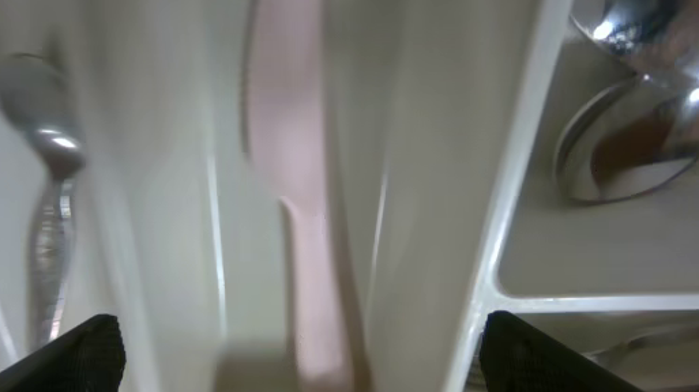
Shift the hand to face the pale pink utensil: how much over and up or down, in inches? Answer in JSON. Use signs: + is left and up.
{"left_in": 0.2, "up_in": 1.9}
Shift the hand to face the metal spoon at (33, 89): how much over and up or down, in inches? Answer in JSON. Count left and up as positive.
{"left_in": 2.9, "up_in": 1.6}
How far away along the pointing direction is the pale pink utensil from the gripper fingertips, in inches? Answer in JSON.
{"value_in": 2.0}
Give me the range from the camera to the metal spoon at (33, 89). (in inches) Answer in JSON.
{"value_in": 4.8}
